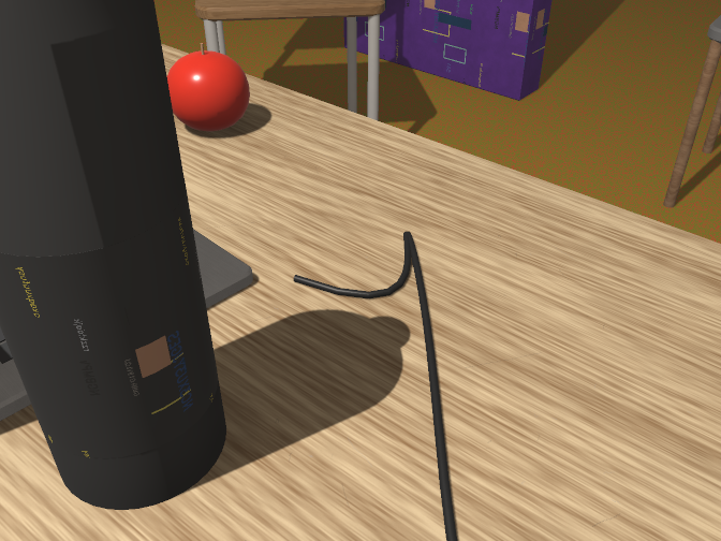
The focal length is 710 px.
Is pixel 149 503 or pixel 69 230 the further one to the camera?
pixel 149 503

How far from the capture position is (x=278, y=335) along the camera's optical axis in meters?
0.463

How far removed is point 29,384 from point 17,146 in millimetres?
126

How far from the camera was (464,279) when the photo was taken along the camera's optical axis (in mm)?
511

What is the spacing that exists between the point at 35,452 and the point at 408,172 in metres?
0.380

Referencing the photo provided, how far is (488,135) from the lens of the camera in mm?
2134

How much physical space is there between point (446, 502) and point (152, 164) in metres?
0.215

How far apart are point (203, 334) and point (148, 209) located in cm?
8.3

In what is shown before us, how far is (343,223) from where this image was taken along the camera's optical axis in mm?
571

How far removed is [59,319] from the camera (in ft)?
0.935

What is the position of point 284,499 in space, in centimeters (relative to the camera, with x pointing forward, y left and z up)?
(36.3, 3.8, -11.7)

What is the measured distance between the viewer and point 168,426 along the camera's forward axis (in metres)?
0.338

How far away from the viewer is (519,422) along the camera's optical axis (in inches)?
15.84

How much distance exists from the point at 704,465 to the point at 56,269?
0.336 m

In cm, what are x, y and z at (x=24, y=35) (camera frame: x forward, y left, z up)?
(22.3, 10.3, 7.2)

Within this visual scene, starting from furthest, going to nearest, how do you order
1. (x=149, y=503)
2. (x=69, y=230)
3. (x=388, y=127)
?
(x=388, y=127)
(x=149, y=503)
(x=69, y=230)

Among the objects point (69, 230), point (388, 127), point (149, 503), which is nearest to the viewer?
point (69, 230)

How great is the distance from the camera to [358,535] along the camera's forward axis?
34.6cm

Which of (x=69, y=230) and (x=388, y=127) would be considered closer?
(x=69, y=230)

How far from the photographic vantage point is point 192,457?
0.361m

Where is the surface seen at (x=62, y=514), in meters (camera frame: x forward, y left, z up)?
(0.358, 0.147, -0.121)

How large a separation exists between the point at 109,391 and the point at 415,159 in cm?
41.4
